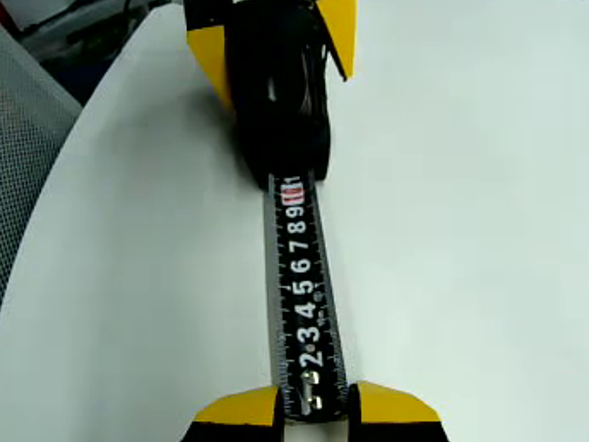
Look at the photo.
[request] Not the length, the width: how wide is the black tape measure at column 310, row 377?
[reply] Approximately 2.4 centimetres.
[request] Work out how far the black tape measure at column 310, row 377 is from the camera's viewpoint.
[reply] Approximately 11.5 centimetres.
